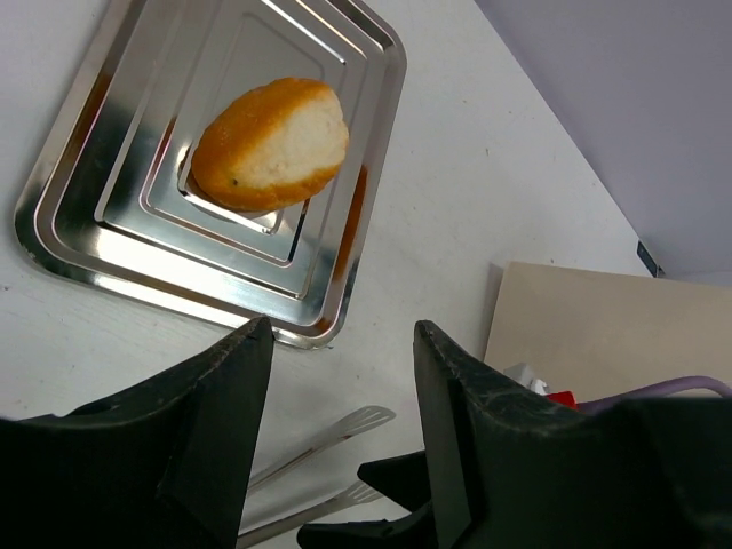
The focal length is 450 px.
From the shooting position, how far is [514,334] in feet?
1.726

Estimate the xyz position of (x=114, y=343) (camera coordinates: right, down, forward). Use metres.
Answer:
(-0.170, 0.045, 0.312)

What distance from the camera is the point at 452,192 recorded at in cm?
54.2

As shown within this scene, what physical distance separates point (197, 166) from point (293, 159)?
73 mm

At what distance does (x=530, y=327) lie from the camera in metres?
0.515

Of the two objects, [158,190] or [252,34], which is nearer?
[158,190]

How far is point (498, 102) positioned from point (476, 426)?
2.056ft

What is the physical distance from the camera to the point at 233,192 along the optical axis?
341 mm

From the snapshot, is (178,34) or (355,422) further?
(355,422)

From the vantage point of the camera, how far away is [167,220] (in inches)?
13.36

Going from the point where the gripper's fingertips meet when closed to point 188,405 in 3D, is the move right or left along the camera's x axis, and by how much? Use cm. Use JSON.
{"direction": "left", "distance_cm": 2.5}

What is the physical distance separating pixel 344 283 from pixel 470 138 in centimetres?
27.6

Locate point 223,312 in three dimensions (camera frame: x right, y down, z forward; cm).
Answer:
(-10.6, 2.7, 35.7)

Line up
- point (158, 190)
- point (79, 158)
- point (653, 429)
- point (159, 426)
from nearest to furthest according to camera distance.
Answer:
point (653, 429)
point (159, 426)
point (79, 158)
point (158, 190)

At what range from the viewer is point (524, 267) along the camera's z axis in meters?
0.546

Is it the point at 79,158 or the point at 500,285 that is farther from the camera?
the point at 500,285

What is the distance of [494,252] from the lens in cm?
58.7

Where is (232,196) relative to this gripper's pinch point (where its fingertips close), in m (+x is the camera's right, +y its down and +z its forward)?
(-0.090, -0.080, 0.193)

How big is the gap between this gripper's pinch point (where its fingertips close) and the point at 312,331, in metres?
0.262

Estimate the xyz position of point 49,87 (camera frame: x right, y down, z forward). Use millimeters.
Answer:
(-205, -128, 296)

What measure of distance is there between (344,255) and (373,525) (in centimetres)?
23.9

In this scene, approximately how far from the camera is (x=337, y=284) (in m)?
0.428

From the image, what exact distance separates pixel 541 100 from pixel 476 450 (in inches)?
28.83

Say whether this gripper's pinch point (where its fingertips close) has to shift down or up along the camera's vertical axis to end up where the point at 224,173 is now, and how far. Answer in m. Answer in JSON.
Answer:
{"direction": "up", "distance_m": 0.095}

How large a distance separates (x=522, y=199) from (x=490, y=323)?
190 millimetres

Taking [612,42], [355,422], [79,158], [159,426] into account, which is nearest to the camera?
[159,426]

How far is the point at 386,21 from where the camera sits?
48.9 centimetres
